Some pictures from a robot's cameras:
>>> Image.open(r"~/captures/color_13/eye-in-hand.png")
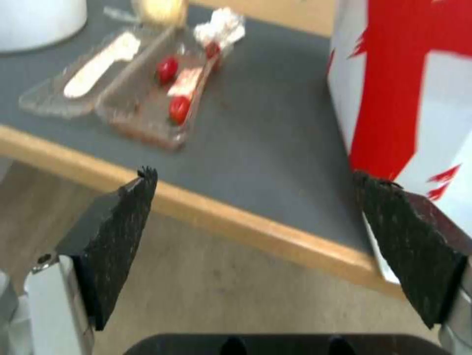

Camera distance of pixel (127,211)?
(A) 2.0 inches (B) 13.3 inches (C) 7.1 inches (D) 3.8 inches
(D) 3.8 inches
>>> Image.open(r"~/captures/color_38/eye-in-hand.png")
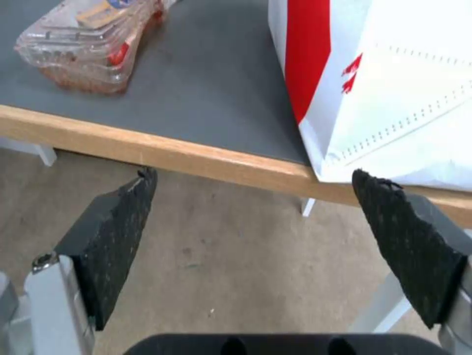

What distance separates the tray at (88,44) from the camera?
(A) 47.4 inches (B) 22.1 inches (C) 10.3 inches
(C) 10.3 inches
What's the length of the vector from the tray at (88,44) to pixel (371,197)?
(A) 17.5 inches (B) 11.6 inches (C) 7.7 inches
(B) 11.6 inches
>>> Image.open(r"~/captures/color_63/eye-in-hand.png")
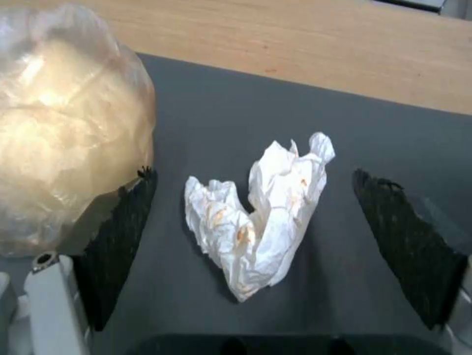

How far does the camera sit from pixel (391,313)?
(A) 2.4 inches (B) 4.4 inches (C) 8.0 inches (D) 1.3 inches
(B) 4.4 inches
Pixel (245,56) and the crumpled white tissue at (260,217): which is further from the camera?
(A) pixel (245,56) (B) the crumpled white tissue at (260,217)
(A) pixel (245,56)
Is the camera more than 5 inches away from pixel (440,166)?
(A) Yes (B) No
(A) Yes
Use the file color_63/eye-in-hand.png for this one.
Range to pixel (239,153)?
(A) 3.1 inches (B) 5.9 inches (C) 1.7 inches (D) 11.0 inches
(B) 5.9 inches
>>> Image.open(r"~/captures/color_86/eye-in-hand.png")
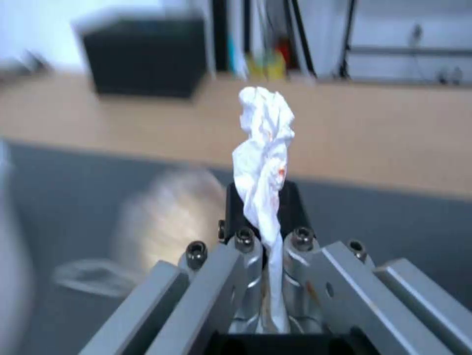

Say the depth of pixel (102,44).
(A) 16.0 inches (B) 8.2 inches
(A) 16.0 inches
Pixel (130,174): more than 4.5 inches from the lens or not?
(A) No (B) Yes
(B) Yes
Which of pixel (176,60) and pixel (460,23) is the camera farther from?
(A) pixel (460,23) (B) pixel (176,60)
(A) pixel (460,23)
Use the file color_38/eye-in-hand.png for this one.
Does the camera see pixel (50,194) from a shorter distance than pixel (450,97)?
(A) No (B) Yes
(A) No
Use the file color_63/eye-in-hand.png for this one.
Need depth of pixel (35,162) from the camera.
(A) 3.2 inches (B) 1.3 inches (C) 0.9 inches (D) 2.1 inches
(A) 3.2 inches
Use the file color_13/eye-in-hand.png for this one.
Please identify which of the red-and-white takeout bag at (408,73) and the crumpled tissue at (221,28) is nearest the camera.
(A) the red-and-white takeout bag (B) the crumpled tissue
(A) the red-and-white takeout bag
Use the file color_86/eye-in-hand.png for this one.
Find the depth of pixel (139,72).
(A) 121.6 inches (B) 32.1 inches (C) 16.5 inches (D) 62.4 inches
(C) 16.5 inches
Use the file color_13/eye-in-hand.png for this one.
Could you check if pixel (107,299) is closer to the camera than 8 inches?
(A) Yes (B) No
(A) Yes
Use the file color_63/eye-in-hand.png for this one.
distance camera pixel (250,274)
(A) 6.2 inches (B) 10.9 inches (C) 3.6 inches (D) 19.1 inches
(C) 3.6 inches
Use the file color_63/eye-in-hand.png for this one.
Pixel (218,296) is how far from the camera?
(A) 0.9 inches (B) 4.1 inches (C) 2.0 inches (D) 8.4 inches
(B) 4.1 inches
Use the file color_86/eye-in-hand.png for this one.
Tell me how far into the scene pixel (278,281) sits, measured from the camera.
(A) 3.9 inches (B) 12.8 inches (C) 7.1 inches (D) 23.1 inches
(A) 3.9 inches
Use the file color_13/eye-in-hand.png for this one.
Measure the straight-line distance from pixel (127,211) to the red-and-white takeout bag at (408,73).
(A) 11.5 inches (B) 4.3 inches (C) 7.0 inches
(C) 7.0 inches
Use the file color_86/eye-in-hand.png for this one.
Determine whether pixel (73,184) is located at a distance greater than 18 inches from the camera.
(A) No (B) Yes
(A) No
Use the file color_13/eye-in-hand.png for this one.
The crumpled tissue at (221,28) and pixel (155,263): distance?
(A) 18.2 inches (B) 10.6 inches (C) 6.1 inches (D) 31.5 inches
(D) 31.5 inches
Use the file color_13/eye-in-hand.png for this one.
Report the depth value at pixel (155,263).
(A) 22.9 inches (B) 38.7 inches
(B) 38.7 inches
